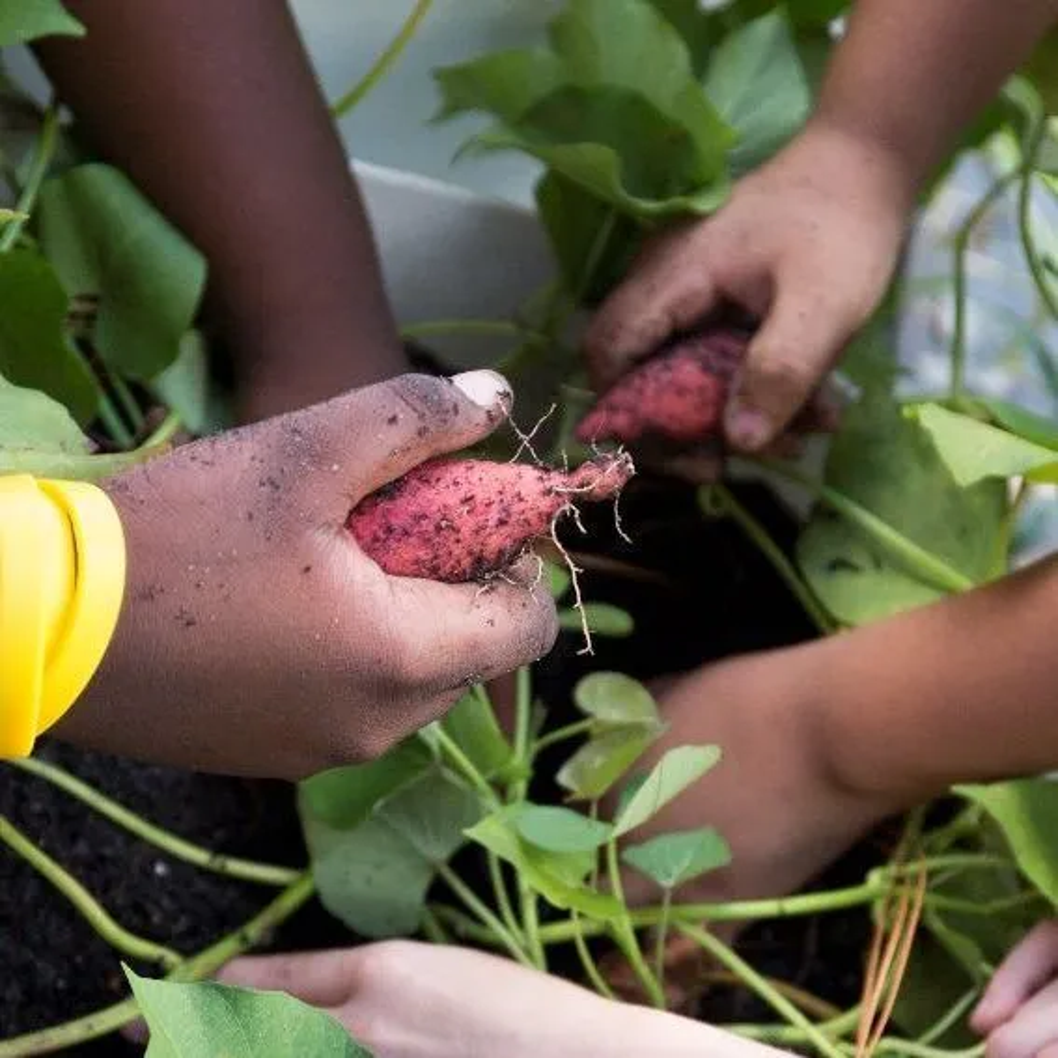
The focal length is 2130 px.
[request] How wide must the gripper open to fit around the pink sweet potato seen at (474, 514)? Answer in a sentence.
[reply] The estimated width of the pink sweet potato seen at (474, 514) is 31 mm.
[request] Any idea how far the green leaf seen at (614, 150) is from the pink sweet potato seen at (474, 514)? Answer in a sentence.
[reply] The real-world distance between the green leaf seen at (614, 150) and the pink sweet potato seen at (474, 514) is approximately 214 mm.
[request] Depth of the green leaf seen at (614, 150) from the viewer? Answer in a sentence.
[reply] From the lens, the green leaf seen at (614, 150) is about 719 mm away.
